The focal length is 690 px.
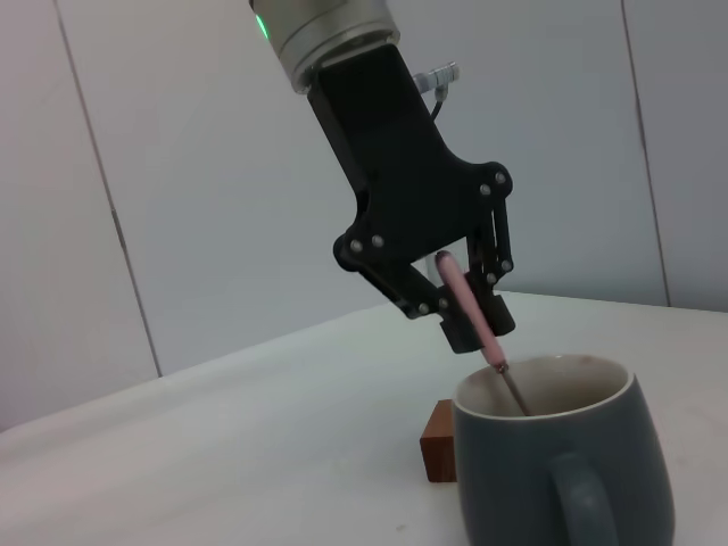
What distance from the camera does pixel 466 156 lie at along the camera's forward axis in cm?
91.6

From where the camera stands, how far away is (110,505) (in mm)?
503

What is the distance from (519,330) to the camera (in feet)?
2.379

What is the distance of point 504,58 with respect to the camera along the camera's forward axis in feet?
2.718

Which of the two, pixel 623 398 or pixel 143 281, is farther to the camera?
pixel 143 281

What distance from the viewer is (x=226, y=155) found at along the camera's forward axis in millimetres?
864

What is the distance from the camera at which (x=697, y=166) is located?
2.244 ft

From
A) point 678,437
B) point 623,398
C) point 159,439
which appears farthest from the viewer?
point 159,439

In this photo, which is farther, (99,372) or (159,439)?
(99,372)

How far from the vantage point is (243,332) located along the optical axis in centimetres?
89.3

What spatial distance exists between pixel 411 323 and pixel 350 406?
0.859 ft

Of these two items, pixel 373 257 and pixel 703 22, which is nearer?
pixel 373 257

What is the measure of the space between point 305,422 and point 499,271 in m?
0.303

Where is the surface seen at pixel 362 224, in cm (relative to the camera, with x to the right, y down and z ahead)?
(-0.4, -2.3, 31.3)

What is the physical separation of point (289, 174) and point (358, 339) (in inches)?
9.61

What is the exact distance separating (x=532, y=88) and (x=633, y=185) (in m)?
0.166

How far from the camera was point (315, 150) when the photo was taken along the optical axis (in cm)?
92.5

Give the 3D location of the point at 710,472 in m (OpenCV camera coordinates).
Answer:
(0.185, 0.108, 0.380)

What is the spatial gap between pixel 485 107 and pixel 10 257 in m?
0.579

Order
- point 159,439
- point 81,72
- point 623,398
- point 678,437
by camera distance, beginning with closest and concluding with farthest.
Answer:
point 623,398 → point 678,437 → point 159,439 → point 81,72

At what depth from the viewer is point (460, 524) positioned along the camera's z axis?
380mm

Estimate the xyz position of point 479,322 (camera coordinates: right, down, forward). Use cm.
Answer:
(5.2, 2.3, 33.3)

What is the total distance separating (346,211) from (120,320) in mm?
328
